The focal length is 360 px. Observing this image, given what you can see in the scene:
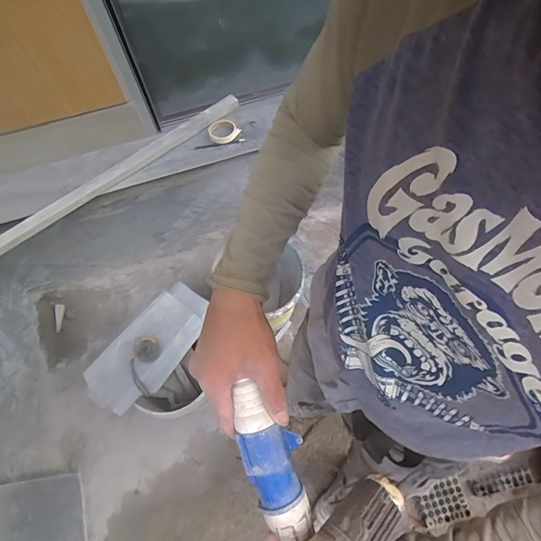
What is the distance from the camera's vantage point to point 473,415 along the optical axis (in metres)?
0.294

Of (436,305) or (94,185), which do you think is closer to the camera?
(436,305)

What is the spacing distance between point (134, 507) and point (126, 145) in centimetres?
122.8

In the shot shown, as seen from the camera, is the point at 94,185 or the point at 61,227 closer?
the point at 94,185

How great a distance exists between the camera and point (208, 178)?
124.3 centimetres

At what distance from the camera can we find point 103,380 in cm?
106.6

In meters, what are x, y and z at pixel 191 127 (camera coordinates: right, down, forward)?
(-0.256, -0.462, 1.163)

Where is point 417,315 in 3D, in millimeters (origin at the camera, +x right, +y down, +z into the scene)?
(117, 36, 287)

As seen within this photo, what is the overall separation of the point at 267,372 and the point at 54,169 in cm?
114.6

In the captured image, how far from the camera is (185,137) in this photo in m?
1.163

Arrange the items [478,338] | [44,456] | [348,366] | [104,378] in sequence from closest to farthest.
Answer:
1. [478,338]
2. [348,366]
3. [104,378]
4. [44,456]

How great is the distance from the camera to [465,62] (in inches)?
6.81

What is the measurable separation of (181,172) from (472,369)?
1.053m

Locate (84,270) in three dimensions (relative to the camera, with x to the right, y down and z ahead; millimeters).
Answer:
(-774, -1, 1500)

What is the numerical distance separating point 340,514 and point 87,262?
1.412 m

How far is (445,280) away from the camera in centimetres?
23.5

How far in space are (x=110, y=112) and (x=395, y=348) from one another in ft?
5.120

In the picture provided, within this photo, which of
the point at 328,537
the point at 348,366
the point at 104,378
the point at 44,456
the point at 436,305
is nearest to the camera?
the point at 436,305

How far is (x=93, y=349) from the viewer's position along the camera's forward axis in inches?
59.06

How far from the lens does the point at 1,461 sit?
3.360 feet

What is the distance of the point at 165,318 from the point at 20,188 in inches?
24.53

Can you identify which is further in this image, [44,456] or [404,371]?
[44,456]

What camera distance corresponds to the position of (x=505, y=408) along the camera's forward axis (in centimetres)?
25.1
